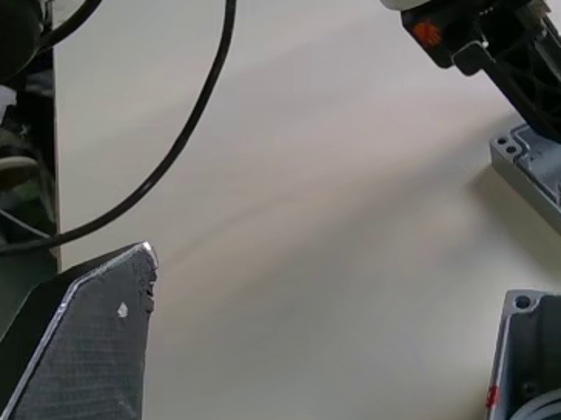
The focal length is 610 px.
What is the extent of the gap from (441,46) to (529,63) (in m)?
0.037

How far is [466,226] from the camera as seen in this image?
0.282 m

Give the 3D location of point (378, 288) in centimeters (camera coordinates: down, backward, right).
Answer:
(3.6, -27.3, 4.5)

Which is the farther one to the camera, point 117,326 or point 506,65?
point 506,65

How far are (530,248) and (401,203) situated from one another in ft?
0.223

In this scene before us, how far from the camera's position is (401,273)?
27.5 cm

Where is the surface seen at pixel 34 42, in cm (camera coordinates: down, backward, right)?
(-6.3, -23.0, -9.2)

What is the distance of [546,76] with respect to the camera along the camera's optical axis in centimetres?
24.8

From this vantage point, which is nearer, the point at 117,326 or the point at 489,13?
the point at 117,326

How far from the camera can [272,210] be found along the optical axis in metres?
0.328

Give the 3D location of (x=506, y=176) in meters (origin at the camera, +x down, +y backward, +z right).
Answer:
(-0.017, -0.291, 0.111)

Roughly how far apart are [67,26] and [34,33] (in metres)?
0.055

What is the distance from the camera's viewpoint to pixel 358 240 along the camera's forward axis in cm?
29.6

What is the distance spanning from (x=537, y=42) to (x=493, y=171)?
0.266 ft

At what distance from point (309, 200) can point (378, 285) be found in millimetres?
70

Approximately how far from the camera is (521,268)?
25.7 cm

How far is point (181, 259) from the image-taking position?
32.0cm

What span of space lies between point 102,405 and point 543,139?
25.9 centimetres

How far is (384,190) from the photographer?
12.35 inches

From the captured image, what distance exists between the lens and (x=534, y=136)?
0.286 metres
